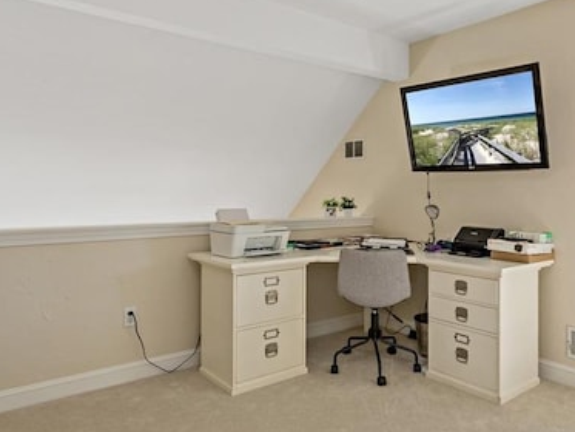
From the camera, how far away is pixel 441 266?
2.92 metres

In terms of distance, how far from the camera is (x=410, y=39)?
373 centimetres

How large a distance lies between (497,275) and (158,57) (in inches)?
98.2

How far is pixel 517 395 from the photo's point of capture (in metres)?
2.70

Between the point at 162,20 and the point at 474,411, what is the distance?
2.69 m

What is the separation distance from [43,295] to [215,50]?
185 cm

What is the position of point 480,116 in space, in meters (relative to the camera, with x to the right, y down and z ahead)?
(1.25, -0.65, 3.04)

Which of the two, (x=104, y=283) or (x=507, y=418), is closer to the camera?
(x=507, y=418)

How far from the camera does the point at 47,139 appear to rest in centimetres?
339

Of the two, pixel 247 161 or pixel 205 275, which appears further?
pixel 247 161

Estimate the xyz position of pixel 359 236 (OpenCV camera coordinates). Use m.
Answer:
(0.63, 0.18, 4.19)

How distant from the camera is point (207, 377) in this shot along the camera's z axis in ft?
10.6

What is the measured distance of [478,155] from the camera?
10.3 ft

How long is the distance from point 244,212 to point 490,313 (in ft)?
5.74

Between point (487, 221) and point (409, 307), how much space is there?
1.03 meters

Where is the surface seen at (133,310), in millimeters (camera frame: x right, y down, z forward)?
(-940, 588, 3276)

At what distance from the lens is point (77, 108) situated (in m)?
3.33

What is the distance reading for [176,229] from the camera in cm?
341

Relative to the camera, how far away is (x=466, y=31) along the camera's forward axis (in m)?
3.38

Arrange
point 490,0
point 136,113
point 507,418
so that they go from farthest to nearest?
point 136,113
point 490,0
point 507,418

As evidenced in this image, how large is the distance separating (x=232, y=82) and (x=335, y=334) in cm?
216

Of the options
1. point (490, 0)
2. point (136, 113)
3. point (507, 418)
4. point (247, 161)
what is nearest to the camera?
point (507, 418)

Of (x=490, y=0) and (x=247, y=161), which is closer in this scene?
(x=490, y=0)
